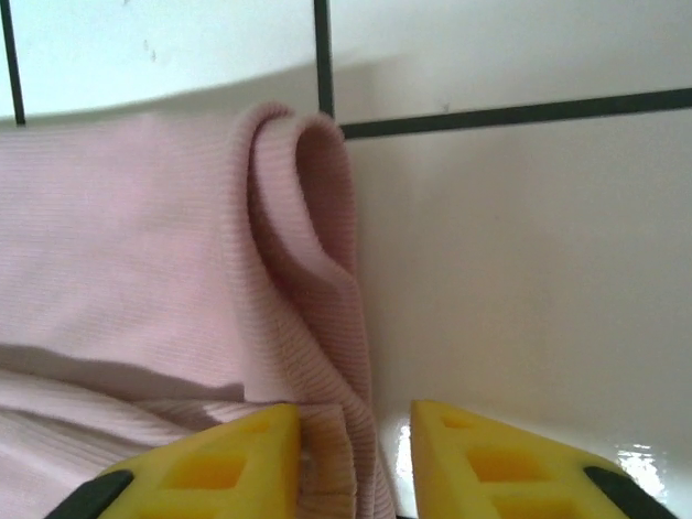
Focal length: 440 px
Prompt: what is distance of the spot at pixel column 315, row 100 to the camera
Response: 4.2 in

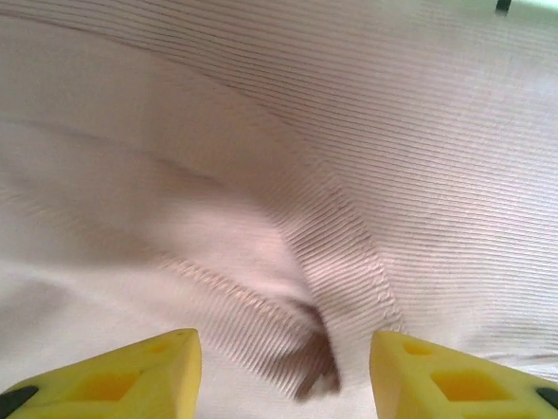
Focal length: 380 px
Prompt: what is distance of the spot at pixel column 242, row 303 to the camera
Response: 5.1 in

